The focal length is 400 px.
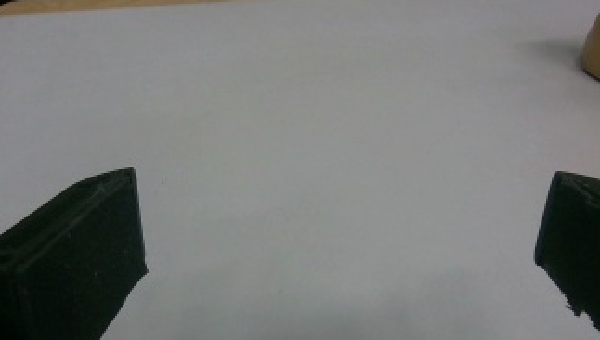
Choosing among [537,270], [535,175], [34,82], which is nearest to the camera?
[537,270]

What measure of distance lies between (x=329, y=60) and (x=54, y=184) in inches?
8.42

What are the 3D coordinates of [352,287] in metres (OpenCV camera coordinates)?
(0.023, 0.051, 0.175)

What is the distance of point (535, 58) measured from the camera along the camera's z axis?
13.78 inches

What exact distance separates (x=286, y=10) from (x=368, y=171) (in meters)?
0.235

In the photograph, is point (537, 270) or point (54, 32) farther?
point (54, 32)

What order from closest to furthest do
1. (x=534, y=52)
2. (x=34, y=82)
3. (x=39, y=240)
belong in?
(x=39, y=240) → (x=34, y=82) → (x=534, y=52)

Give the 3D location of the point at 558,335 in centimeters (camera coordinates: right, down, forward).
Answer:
(10.5, 6.7, 16.3)

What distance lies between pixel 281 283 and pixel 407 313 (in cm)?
5.4

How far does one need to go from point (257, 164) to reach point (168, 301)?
9.1 cm

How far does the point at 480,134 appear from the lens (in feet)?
0.856

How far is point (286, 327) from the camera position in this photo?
0.525 ft

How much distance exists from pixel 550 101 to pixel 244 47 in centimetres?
24.1

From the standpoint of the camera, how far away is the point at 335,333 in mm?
159

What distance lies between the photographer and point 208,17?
37.3 centimetres

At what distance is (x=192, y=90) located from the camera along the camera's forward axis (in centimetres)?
28.3

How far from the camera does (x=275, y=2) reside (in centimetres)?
40.9

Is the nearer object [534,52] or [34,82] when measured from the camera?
[34,82]

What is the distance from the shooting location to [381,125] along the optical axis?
0.264 m

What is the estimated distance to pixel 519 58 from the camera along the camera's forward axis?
0.348 metres

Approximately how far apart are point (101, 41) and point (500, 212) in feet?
1.047

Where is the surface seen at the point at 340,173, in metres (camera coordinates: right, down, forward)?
(0.023, 0.002, 0.228)
